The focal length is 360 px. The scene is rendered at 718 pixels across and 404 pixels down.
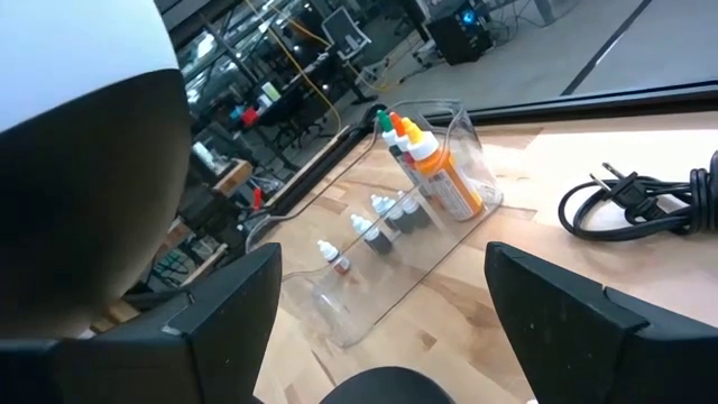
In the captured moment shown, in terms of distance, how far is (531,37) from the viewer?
298.3cm

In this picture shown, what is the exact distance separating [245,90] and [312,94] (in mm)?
910

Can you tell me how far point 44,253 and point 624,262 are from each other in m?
0.30

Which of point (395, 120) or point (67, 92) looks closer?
point (67, 92)

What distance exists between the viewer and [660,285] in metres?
0.21

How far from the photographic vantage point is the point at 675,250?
0.22 meters

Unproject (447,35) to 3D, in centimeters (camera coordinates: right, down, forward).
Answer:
(85.1, -157.0, 347.6)

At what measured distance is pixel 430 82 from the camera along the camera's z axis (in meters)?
3.83

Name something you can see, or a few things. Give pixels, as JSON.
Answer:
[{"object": "black cable", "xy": [640, 208]}]

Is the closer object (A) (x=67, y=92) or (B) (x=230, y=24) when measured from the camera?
(A) (x=67, y=92)

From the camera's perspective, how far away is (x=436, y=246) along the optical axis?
1.236 feet

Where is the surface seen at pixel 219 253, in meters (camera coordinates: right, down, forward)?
(-0.285, 0.110, 0.751)

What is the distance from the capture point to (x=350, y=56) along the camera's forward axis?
15.743 feet

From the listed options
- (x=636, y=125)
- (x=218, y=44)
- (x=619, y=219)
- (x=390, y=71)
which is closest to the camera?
(x=619, y=219)

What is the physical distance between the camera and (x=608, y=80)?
6.180 ft

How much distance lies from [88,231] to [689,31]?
2.50 metres

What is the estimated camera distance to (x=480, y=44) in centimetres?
339.0

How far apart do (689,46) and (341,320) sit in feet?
7.18
